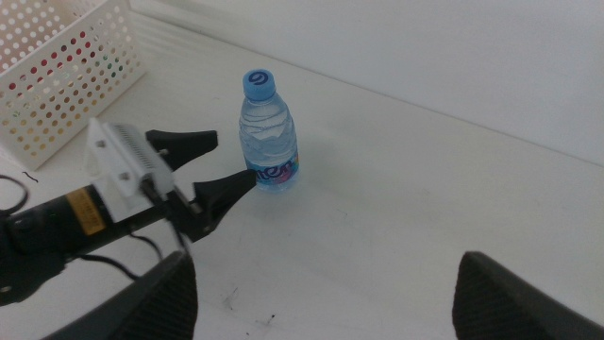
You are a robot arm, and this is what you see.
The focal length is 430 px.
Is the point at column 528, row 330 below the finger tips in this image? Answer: Yes
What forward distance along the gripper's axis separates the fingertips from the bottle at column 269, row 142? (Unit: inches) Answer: Around 13.8 inches
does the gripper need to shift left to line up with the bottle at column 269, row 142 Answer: Yes
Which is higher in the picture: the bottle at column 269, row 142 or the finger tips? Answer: The bottle at column 269, row 142
